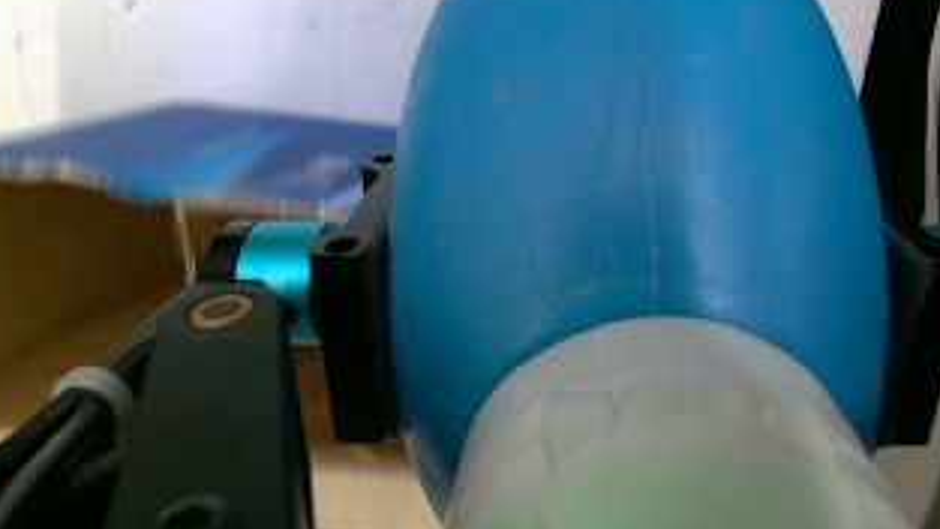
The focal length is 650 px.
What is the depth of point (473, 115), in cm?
7.9
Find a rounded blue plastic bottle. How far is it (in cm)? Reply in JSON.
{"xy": [635, 181], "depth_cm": 7.3}
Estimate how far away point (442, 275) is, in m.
0.075
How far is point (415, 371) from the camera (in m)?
0.077
